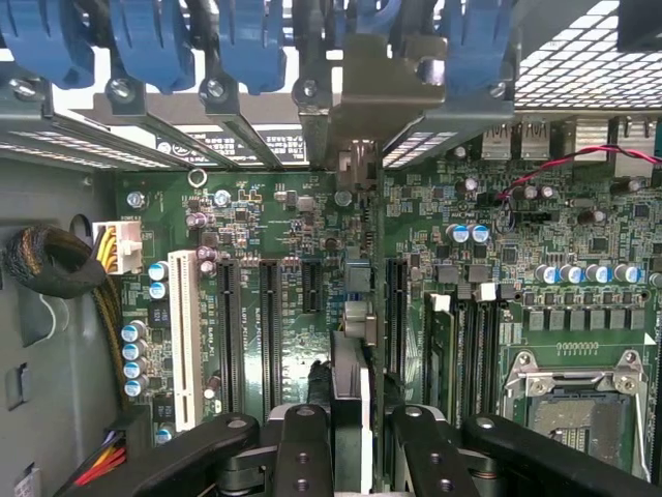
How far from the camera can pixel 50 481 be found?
159 millimetres

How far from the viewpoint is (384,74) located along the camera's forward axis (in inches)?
3.03

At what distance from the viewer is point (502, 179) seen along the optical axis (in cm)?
19.9

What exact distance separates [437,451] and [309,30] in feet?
0.302

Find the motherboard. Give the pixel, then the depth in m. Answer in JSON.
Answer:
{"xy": [270, 207], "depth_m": 0.198}

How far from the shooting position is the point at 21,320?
145mm

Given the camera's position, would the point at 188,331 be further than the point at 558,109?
Yes

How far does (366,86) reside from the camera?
3.06 inches

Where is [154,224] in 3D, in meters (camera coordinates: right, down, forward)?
(-0.085, -0.014, 0.197)

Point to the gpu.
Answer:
[351, 362]

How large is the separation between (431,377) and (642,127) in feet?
0.471

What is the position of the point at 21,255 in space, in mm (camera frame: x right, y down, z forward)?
(-103, 1, 135)

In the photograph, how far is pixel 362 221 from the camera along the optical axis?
0.201m

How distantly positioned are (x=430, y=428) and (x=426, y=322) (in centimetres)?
10.6

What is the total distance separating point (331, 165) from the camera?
180 millimetres

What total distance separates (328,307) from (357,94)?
0.137m

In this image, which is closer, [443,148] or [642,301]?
[443,148]

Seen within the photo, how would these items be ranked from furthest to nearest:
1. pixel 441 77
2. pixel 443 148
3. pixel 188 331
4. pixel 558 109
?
pixel 188 331 > pixel 558 109 > pixel 443 148 > pixel 441 77

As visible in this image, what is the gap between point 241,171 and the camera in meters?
0.196
